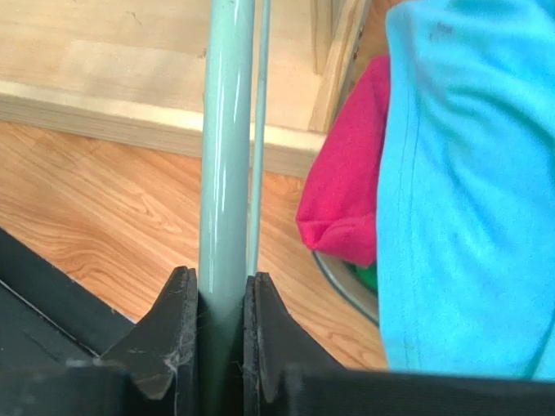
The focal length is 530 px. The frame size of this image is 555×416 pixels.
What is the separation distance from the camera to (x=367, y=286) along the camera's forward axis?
31.6cm

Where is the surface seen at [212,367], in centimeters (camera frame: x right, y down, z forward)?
(-1.5, 3.6, 11.7)

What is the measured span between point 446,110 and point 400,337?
0.403 feet

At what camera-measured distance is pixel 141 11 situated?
1.675ft

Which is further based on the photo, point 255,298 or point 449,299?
point 449,299

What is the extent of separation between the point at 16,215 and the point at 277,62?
0.878ft

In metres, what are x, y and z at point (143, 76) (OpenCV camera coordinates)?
(-0.125, -0.122, 0.481)

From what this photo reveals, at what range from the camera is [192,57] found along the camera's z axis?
1.587 ft

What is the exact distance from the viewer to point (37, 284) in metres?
0.423

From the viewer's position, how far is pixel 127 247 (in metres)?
0.427

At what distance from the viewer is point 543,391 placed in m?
0.035

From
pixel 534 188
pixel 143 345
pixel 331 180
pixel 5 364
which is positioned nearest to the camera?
pixel 143 345

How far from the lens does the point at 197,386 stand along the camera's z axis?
110 mm

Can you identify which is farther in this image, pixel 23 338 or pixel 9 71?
pixel 9 71

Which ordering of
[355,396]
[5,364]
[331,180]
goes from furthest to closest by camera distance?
1. [5,364]
2. [331,180]
3. [355,396]

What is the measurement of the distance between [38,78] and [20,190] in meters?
0.116

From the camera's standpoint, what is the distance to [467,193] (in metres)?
0.268

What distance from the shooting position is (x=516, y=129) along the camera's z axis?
0.255 metres

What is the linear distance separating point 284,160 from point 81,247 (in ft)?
0.604

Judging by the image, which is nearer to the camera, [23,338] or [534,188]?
[534,188]

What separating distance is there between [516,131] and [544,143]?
0.045ft

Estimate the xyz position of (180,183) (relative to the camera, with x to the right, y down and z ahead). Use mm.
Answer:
(-83, -21, 444)
